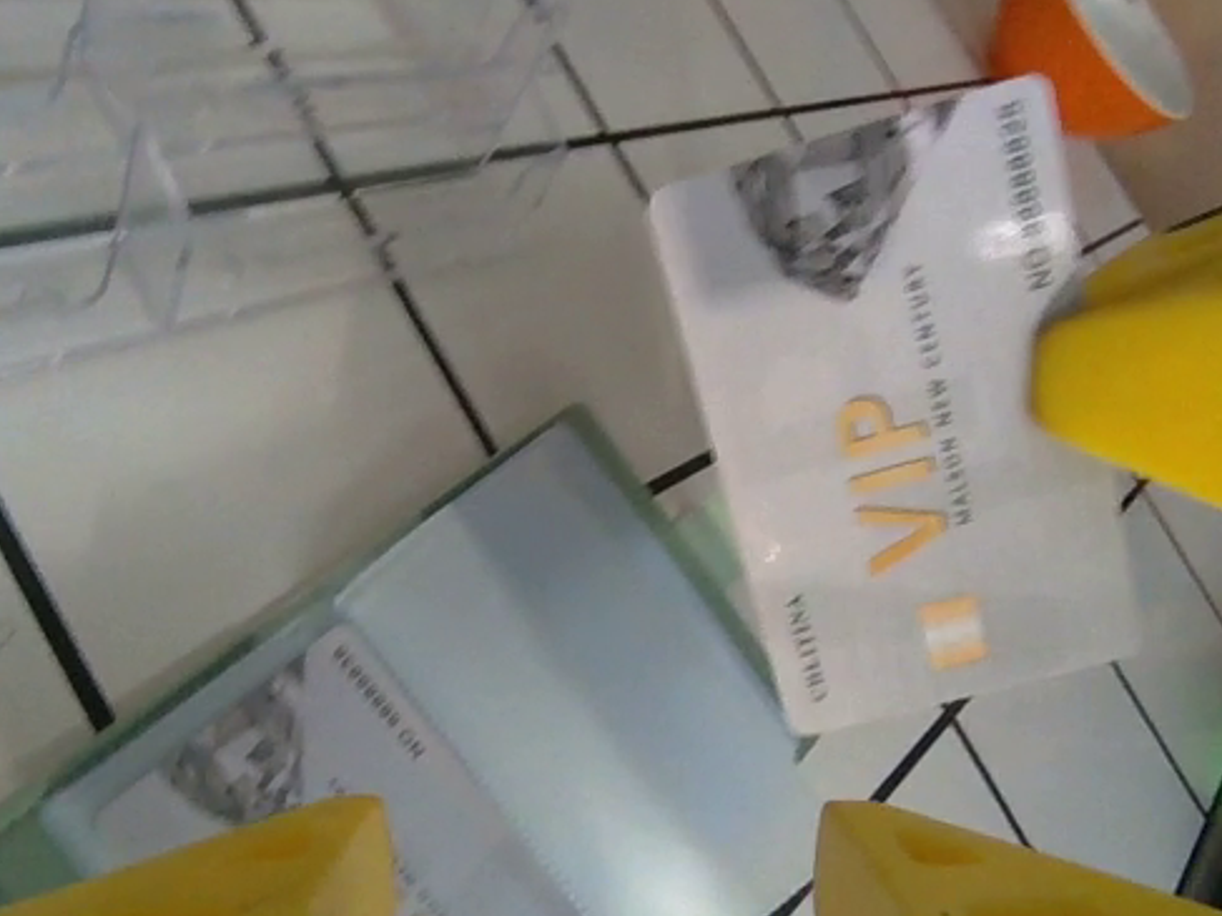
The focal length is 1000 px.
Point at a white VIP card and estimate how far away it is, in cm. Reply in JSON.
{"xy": [866, 279], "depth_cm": 13.4}
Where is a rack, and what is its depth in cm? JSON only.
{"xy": [101, 116], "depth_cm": 20.4}
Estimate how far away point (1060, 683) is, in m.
0.331
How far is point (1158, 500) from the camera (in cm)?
42.9
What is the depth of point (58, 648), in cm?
16.3
